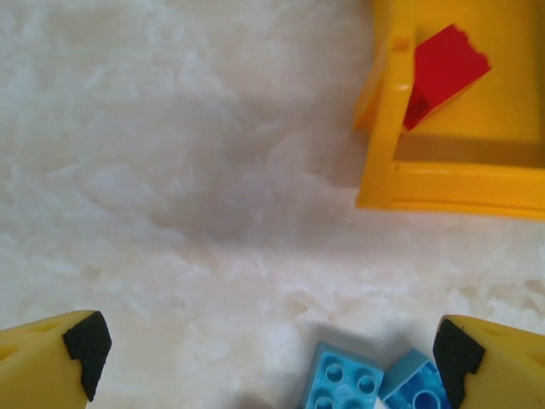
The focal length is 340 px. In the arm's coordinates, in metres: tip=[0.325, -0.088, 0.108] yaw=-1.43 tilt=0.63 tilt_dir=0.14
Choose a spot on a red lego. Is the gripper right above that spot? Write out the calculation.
Red lego: pixel (443, 68)
Going straight down, the gripper lands at: (269, 298)
Error right in the image ≈ 0.088 m
Error up in the image ≈ 0.117 m
Image right, in the arm's axes = (cos(yaw), sin(yaw)) = (cos(-1.43), sin(-1.43)) = (0.140, -0.990)
Image up, in the arm's axes = (-sin(yaw), cos(yaw)) = (0.990, 0.140)
Move = error right × image right + error up × image up = 0.088 × (0.140, -0.990) + 0.117 × (0.990, 0.140) = (0.128, -0.071) m
Goal = tip + move = (0.325, -0.088) + (0.128, -0.071) = (0.453, -0.159) m
Length of the move = √(0.128² + (-0.071)²) = 0.146 m
Lined up (within 0.02 m)? 0.146 ≥ 0.02, so no
